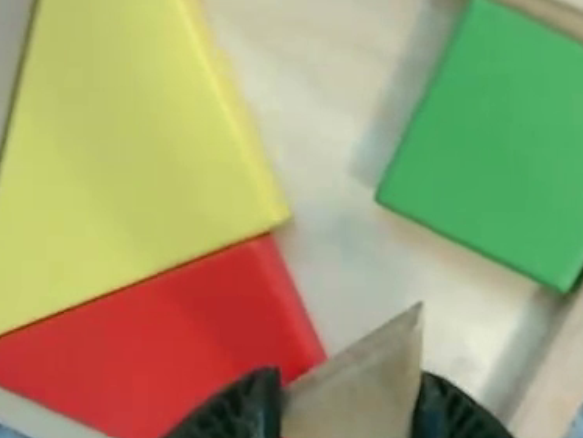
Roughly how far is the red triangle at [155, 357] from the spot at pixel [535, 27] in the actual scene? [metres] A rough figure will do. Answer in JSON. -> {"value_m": 0.09}
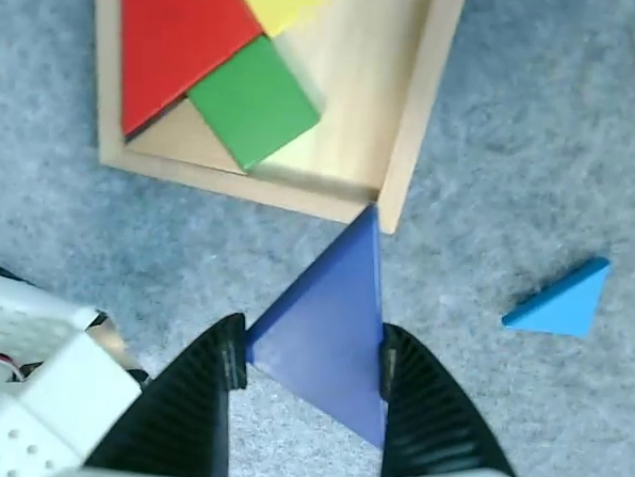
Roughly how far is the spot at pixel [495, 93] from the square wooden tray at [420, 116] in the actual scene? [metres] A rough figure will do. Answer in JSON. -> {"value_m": 0.03}
